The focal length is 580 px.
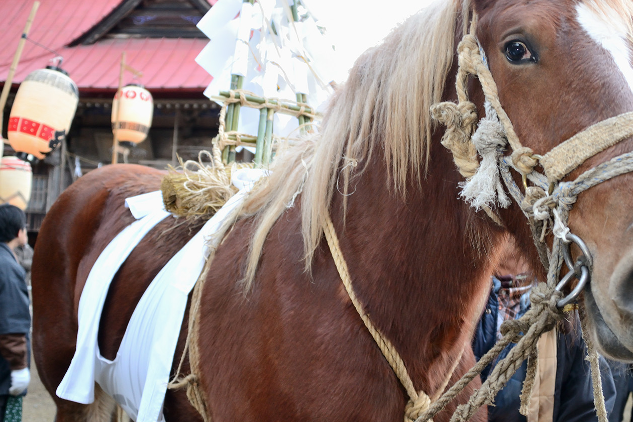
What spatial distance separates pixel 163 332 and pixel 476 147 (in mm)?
1290

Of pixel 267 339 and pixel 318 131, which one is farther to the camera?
pixel 318 131

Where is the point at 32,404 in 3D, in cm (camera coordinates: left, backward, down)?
(315, -633, 215)

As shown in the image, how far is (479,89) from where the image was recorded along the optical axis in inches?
54.9

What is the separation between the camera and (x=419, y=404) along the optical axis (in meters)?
1.53

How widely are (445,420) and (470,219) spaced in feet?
2.09

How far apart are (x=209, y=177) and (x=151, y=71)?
9.88 metres

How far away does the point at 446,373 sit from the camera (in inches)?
64.5

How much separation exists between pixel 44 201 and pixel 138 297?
10.7m

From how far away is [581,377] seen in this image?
90.0 inches

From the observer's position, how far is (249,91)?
3.38 meters

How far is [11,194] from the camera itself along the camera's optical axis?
27.2 ft

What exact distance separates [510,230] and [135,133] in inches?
336

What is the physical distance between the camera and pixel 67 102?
7.26m

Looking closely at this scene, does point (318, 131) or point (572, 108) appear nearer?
point (572, 108)

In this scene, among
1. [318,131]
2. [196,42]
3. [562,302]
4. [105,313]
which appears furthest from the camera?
[196,42]

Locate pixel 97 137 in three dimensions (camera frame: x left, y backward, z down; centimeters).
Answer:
(458, -1216, -154)

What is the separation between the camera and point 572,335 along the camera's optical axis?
1966 millimetres

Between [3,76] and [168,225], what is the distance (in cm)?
1066

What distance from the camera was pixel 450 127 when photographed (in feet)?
4.57

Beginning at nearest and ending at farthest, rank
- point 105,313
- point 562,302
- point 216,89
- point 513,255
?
point 562,302 < point 513,255 < point 105,313 < point 216,89

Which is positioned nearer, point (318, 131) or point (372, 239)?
point (372, 239)

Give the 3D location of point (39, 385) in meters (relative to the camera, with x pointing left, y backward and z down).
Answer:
(3.53, -7.30, 2.23)
